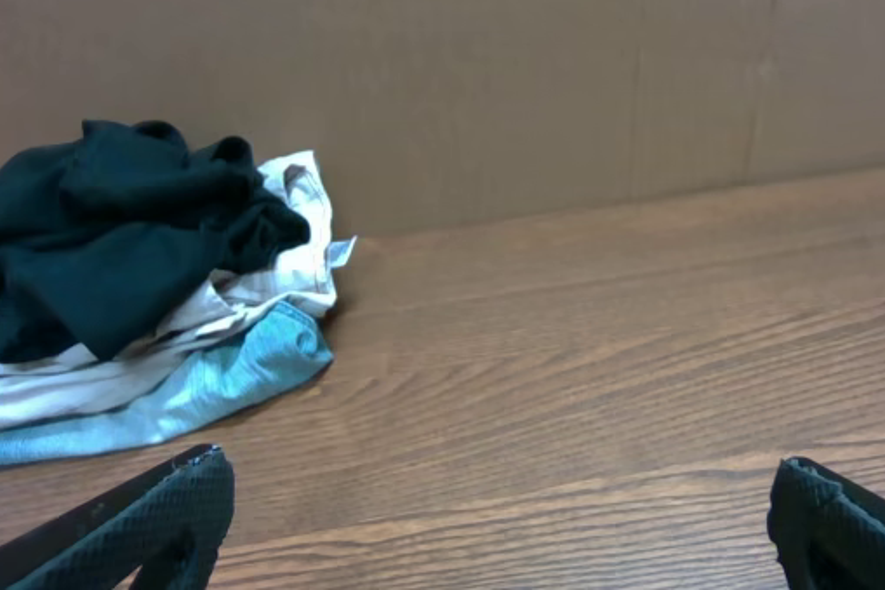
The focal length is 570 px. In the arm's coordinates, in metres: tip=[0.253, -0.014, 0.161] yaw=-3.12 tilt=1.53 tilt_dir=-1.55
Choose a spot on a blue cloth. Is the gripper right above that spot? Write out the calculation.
Blue cloth: at (232, 375)
Where the gripper would land: below the picture
Error right in the picture ≈ -0.185 m
Error up in the picture ≈ 0.222 m
Picture right, in the arm's axes = (cos(yaw), sin(yaw)) = (cos(-3.12), sin(-3.12)) = (-1.000, -0.022)
Picture up, in the arm's axes = (-sin(yaw), cos(yaw)) = (0.022, -1.000)
Move = error right * picture right + error up * picture up = -0.185 * (-1.000, -0.022) + 0.222 * (0.022, -1.000) = (0.190, -0.218) m
Goal = tip + move = (0.253, -0.014) + (0.190, -0.218) = (0.443, -0.232) m
Distance to move = sqrt(0.190^2 + (-0.218)^2) = 0.289 m
Lined up (within 0.02 m)? 0.289 >= 0.02, so no
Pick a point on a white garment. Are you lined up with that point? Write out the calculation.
White garment: at (70, 383)
Where the gripper would land: below the picture
Error right in the picture ≈ -0.270 m
Error up in the picture ≈ 0.198 m
Picture right, in the arm's axes = (cos(yaw), sin(yaw)) = (cos(-3.12), sin(-3.12)) = (-1.000, -0.022)
Picture up, in the arm's axes = (-sin(yaw), cos(yaw)) = (0.022, -1.000)
Move = error right * picture right + error up * picture up = -0.270 * (-1.000, -0.022) + 0.198 * (0.022, -1.000) = (0.274, -0.192) m
Goal = tip + move = (0.253, -0.014) + (0.274, -0.192) = (0.527, -0.206) m
Distance to move = sqrt(0.274^2 + (-0.192)^2) = 0.335 m
Lined up (within 0.02 m)? 0.335 >= 0.02, so no
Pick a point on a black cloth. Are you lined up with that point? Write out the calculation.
Black cloth: at (112, 214)
Where the gripper would land: below the picture
Error right in the picture ≈ -0.246 m
Error up in the picture ≈ 0.255 m
Picture right, in the arm's axes = (cos(yaw), sin(yaw)) = (cos(-3.12), sin(-3.12)) = (-1.000, -0.022)
Picture up, in the arm's axes = (-sin(yaw), cos(yaw)) = (0.022, -1.000)
Move = error right * picture right + error up * picture up = -0.246 * (-1.000, -0.022) + 0.255 * (0.022, -1.000) = (0.252, -0.250) m
Goal = tip + move = (0.253, -0.014) + (0.252, -0.250) = (0.505, -0.264) m
Distance to move = sqrt(0.252^2 + (-0.250)^2) = 0.355 m
Lined up (within 0.02 m)? 0.355 >= 0.02, so no
